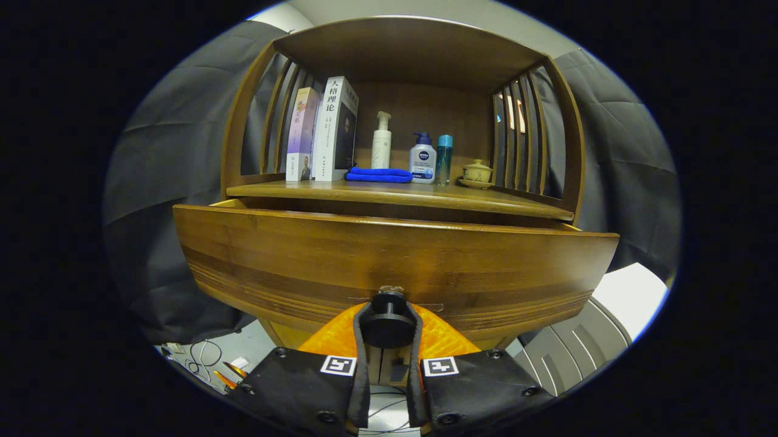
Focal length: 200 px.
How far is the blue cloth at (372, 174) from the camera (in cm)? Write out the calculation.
True span: about 13.4 cm
Endpoints: (346, 173), (412, 176)
Span in pixels = sqrt((412 - 346)^2 + (176 - 173)^2) = 66 px
Distance from the camera = focal length * true span / span in pixels = 200 * 13.4 / 66 = 40.6 cm
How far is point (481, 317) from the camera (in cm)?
15.6
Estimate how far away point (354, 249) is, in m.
0.134
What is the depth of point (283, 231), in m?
0.131
